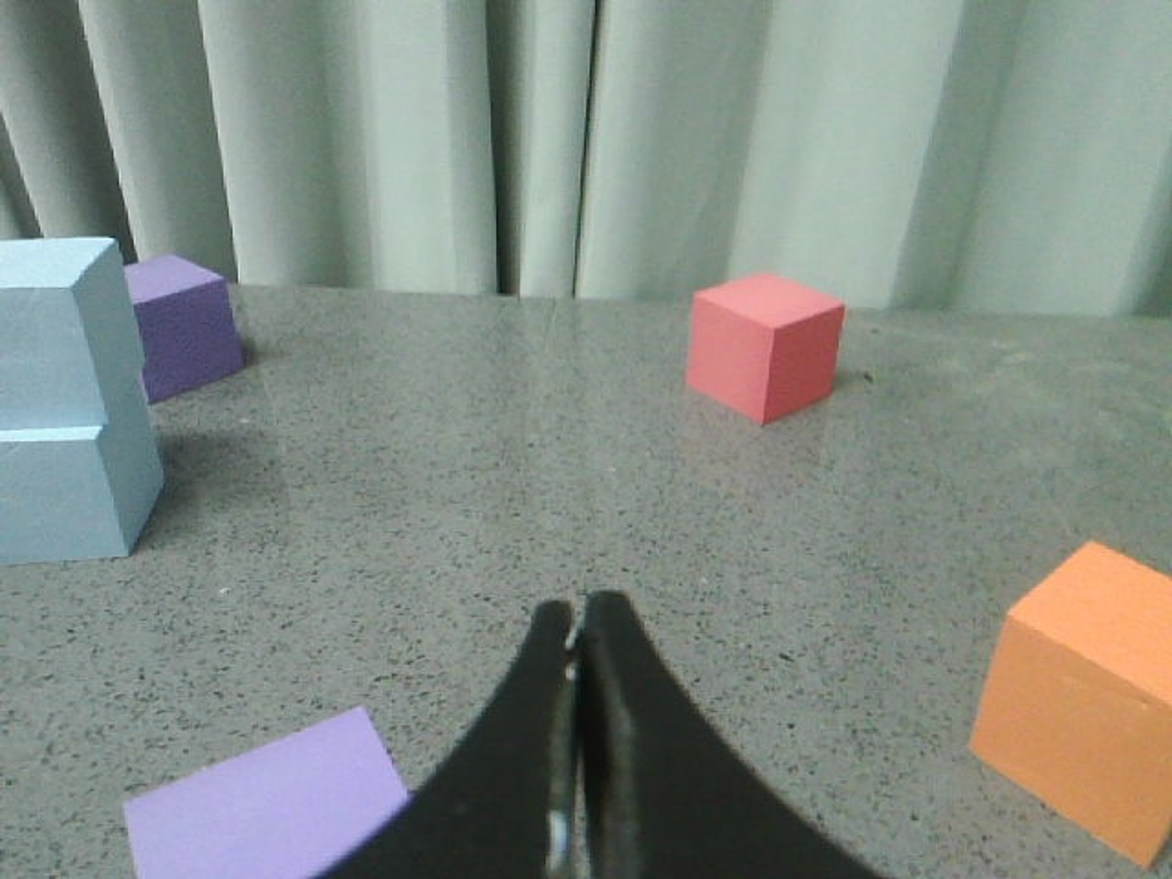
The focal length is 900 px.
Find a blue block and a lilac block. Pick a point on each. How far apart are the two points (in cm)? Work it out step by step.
Blue block: at (70, 347), depth ≈ 35.9 cm
Lilac block: at (180, 297), depth ≈ 51.1 cm
Gap across the image ≈ 4.6 cm
Depth gap = 51.1 - 35.9 = 15.2 cm
Total distance = sqrt(gap across the image^2 + depth gap^2) = sqrt(4.6^2 + 15.2^2) = 15.9 cm
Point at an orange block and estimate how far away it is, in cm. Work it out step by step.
Position in the image: (1075, 704)
Opposite edges: (1071, 557), (1071, 819)
Size in pixels = 819 - 557 = 262 px
Real size ≈ 8.3 cm
Distance = focal length * real size / size in pixels = 900 * 8.3 / 262 = 28.5 cm
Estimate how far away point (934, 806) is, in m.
0.30
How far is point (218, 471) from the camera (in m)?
0.46
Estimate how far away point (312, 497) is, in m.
0.44
